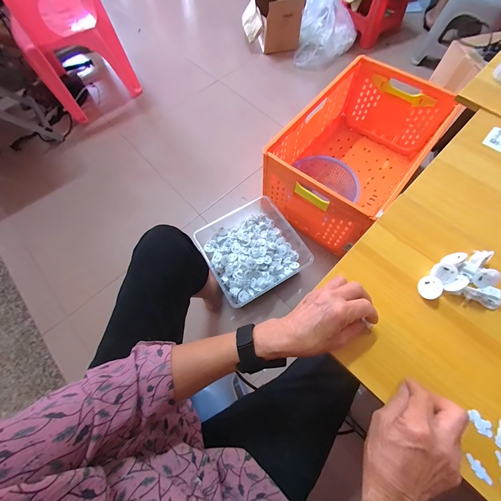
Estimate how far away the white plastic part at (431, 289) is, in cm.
37.5
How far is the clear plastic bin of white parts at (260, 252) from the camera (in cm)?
86.4
